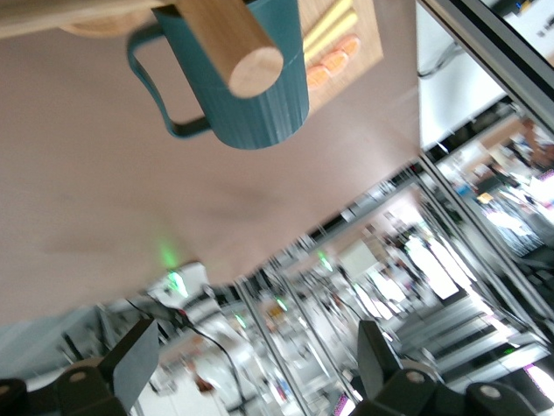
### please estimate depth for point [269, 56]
From the viewpoint of this photo, point [269, 56] is 12.5 cm away.

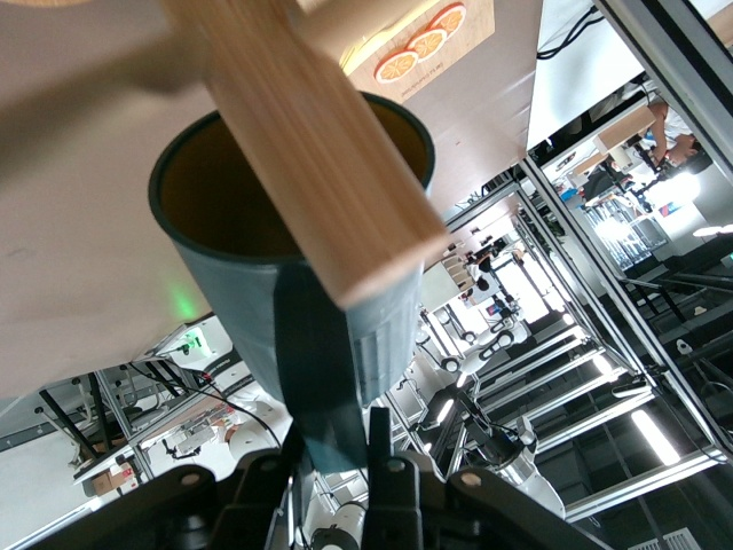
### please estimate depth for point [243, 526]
From the viewpoint of this photo, point [243, 526] is 8.8 cm away.

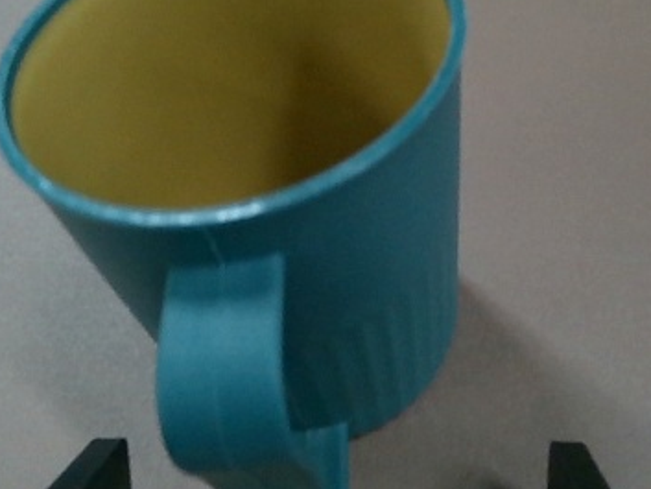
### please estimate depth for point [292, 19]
From the viewpoint of this photo, point [292, 19] is 15.9 cm away.

